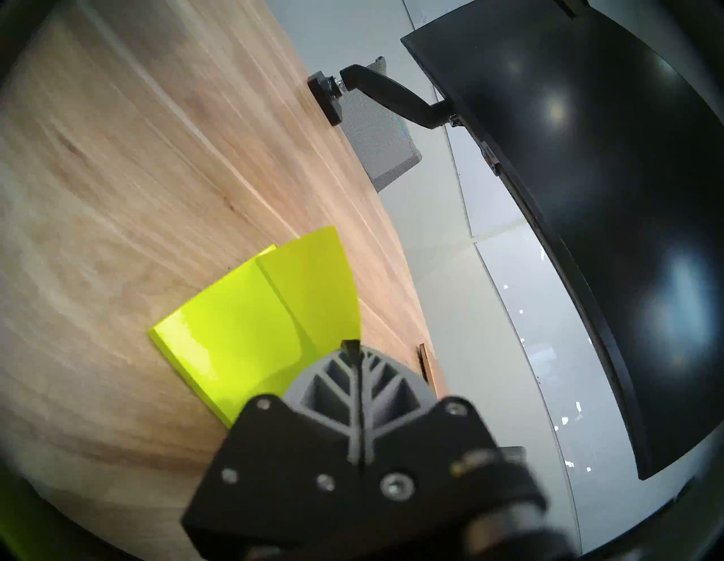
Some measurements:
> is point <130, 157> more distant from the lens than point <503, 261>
no
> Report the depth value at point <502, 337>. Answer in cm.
234.1
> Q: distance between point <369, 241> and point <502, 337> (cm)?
234.6
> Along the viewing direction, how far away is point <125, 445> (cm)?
6.4
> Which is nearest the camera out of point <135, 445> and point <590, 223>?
point <135, 445>
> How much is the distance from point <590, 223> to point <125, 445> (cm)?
38.4
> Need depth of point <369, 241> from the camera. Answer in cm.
45.8
